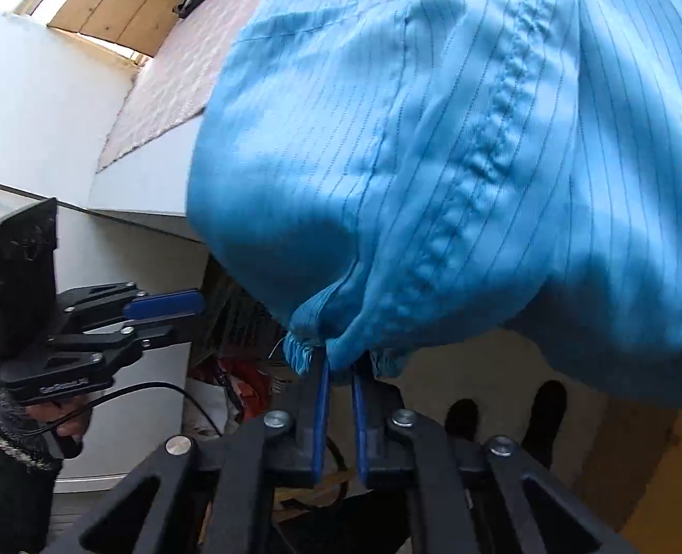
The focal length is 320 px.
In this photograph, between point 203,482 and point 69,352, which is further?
point 69,352

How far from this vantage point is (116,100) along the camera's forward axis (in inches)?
19.60

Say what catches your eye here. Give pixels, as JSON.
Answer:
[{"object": "gathered cuff", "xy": [302, 351]}, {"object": "garment", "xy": [469, 134]}]

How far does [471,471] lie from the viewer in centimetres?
6.5

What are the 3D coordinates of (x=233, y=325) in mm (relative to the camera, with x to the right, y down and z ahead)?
(-304, 136, 861)

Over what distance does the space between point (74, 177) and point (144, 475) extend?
72.5cm

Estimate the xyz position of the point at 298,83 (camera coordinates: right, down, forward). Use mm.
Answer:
(-18, -82, 118)

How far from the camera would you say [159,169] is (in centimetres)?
25.1

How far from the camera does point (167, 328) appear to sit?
0.211 m

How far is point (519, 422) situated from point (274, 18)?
0.900 m

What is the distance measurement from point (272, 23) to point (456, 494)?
20.4 centimetres

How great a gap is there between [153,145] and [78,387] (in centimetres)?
25.2

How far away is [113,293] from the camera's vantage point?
22.5 cm

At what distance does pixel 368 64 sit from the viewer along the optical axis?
9.8 centimetres

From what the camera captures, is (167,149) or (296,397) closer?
(296,397)

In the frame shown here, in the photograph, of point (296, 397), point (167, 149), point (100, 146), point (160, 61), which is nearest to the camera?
point (296, 397)

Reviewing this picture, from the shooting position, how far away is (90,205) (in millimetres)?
494

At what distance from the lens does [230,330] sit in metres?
0.862
